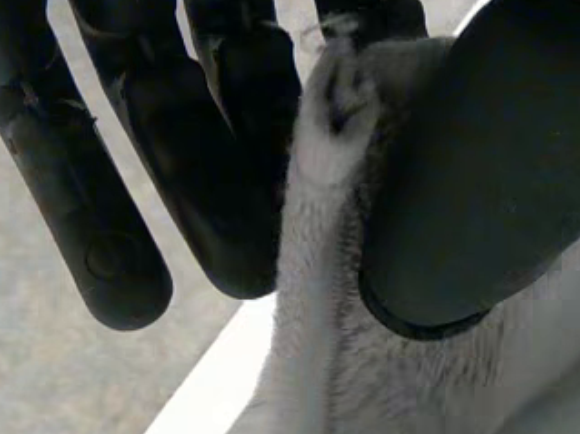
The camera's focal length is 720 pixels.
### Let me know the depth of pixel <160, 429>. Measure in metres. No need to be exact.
Close to 0.62 metres.

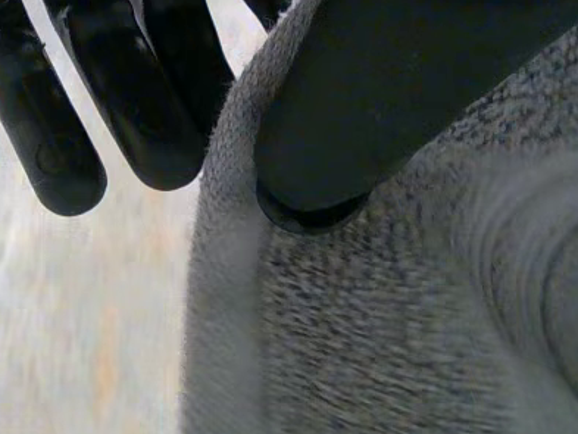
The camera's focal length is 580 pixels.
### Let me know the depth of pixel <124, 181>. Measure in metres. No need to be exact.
Close to 0.64 metres.

